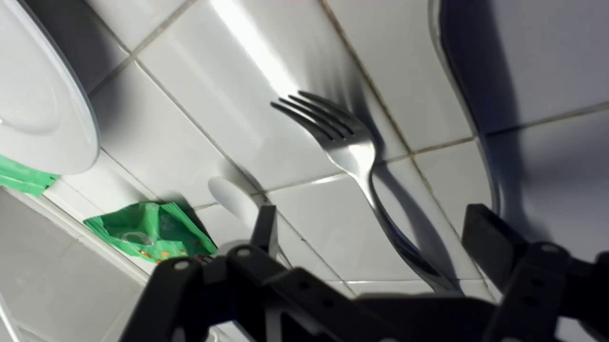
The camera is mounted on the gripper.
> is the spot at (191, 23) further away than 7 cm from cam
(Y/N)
Y
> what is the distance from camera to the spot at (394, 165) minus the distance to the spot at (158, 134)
-5.4 cm
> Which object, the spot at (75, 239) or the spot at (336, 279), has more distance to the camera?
the spot at (75, 239)
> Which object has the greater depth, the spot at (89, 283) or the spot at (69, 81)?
the spot at (89, 283)
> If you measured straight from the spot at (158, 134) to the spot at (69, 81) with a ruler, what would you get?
5.8 cm
